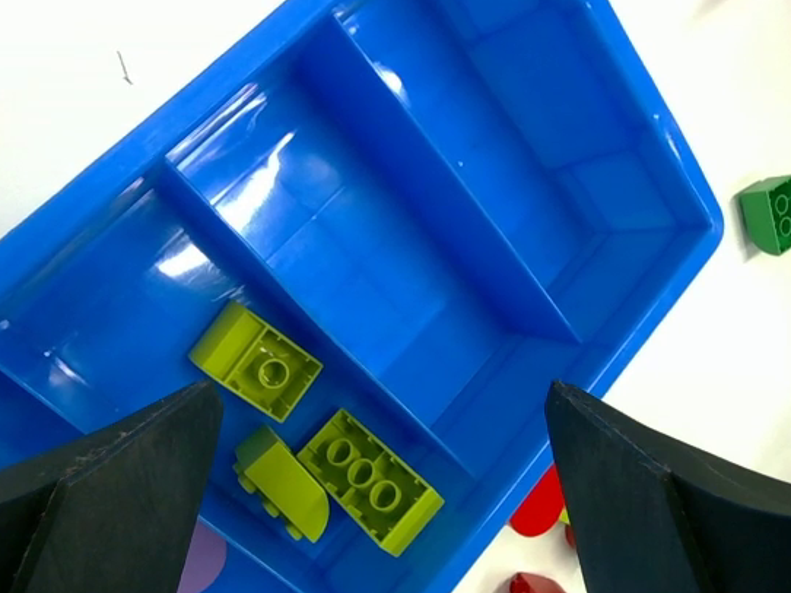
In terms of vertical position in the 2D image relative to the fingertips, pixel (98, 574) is further down.
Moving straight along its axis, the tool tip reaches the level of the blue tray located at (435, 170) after 12.4 centimetres.
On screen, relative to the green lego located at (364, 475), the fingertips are higher.
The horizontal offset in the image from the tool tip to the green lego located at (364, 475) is 1.2 centimetres to the left.
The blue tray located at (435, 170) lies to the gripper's right.
